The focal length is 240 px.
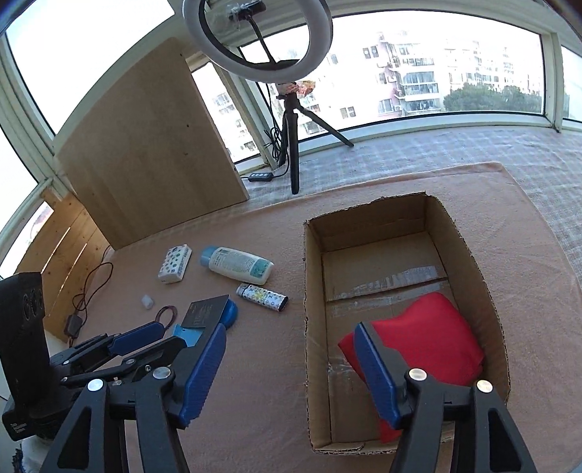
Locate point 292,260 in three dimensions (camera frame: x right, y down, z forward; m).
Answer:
(0.002, 0.035, 0.359)

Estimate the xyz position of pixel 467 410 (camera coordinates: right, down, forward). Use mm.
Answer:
(58, 54, 48)

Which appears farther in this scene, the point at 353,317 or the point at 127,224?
the point at 127,224

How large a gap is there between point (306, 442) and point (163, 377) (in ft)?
0.675

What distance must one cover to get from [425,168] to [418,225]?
0.176 meters

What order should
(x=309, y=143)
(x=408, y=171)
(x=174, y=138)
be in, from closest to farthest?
(x=408, y=171) < (x=174, y=138) < (x=309, y=143)

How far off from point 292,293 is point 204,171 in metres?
0.340

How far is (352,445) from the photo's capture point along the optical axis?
5.58 inches

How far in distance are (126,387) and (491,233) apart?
399 millimetres

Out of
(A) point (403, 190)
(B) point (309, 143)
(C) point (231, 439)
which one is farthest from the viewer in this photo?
(B) point (309, 143)

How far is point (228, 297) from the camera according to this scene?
32.8cm

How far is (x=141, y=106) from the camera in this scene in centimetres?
40.6

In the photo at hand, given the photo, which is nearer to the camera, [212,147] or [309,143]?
[212,147]

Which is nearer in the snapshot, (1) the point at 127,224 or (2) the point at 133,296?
(2) the point at 133,296

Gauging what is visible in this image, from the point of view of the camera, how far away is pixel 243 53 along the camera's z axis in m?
0.402

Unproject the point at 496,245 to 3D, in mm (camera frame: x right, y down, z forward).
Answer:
(278, 4, 243)

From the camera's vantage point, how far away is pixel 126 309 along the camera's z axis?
44.1 cm

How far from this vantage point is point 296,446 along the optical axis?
0.589 ft

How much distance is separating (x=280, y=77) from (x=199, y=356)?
42.2 cm

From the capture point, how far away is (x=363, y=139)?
0.538 metres

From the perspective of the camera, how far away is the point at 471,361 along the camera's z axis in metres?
0.145

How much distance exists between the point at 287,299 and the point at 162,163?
426mm

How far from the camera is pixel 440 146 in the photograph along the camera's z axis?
1.418 feet
